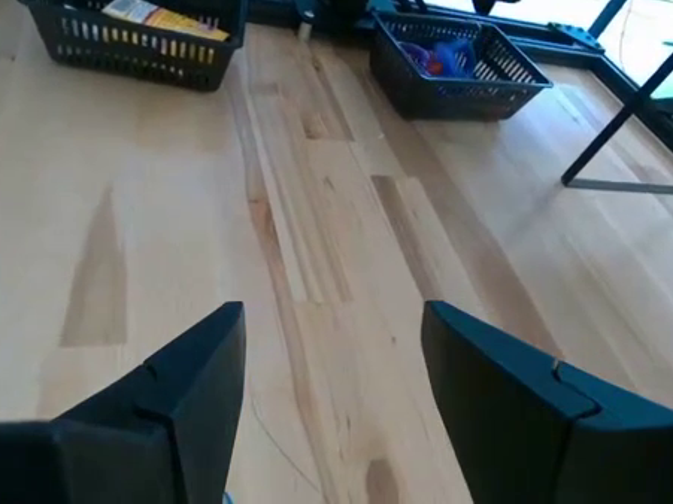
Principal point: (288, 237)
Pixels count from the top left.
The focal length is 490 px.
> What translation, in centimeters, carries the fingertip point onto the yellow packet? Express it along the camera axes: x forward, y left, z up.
(29.0, 13.9, 20.6)
